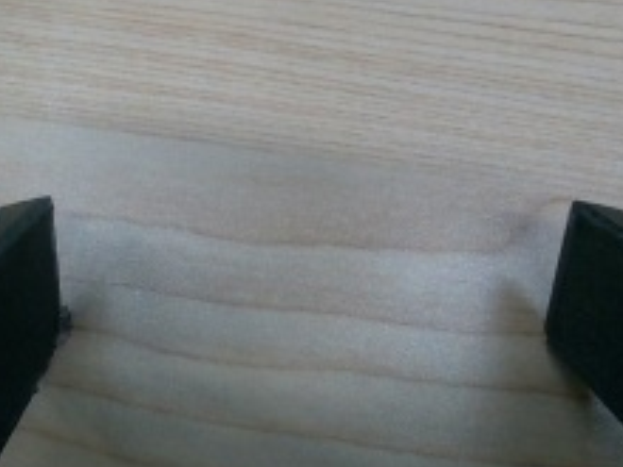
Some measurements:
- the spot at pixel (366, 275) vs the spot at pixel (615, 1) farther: the spot at pixel (615, 1)
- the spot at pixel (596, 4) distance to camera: 14.2 cm
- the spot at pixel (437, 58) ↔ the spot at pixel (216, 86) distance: 4.7 cm
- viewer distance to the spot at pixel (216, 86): 12.3 cm
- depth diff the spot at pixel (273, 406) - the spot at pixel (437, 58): -3.4 cm
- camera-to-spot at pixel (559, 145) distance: 12.5 cm
